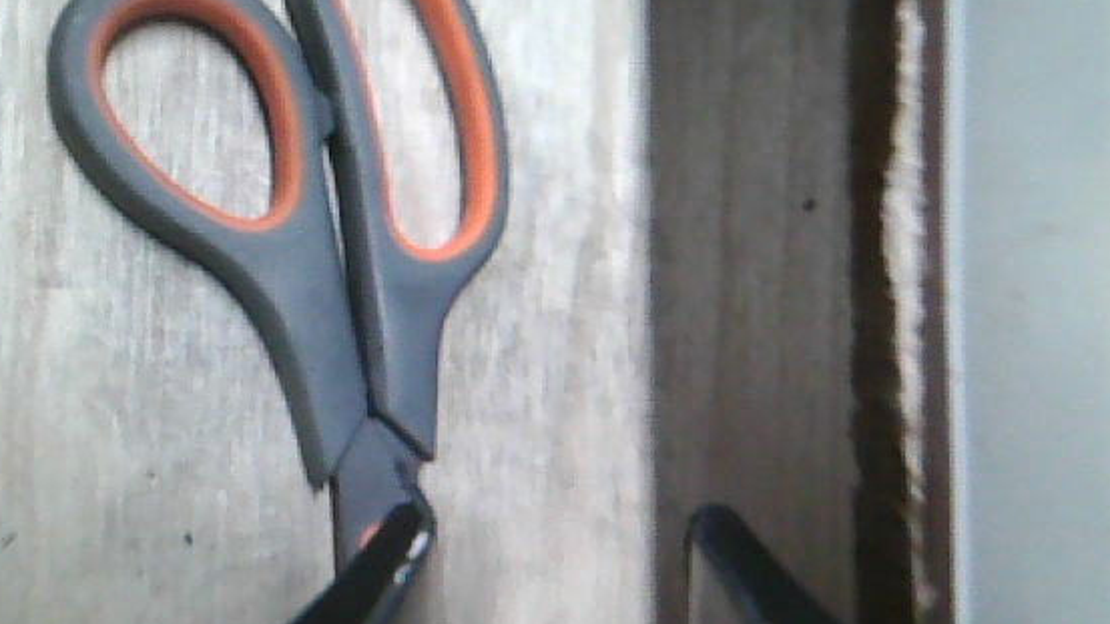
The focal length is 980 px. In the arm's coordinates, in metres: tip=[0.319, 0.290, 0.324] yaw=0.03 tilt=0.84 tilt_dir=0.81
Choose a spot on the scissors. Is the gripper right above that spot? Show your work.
Scissors: pixel (310, 189)
Where the gripper would land: (304, 555)
Error right in the picture ≈ -0.007 m
Error up in the picture ≈ 0.065 m
Picture right, in the arm's axes = (cos(yaw), sin(yaw)) = (cos(0.03), sin(0.03)) = (1.000, 0.030)
Picture up, in the arm's axes = (-sin(yaw), cos(yaw)) = (-0.030, 1.000)
Move = error right · picture right + error up · picture up = -0.007 · (1.000, 0.030) + 0.065 · (-0.030, 1.000) = (-0.009, 0.065) m
Goal = tip + move = (0.319, 0.290) + (-0.009, 0.065) = (0.310, 0.355) m
Distance to move = √((-0.009)² + 0.065²) = 0.066 m
Lined up (within 0.02 m)? 0.066 ≥ 0.02, so no
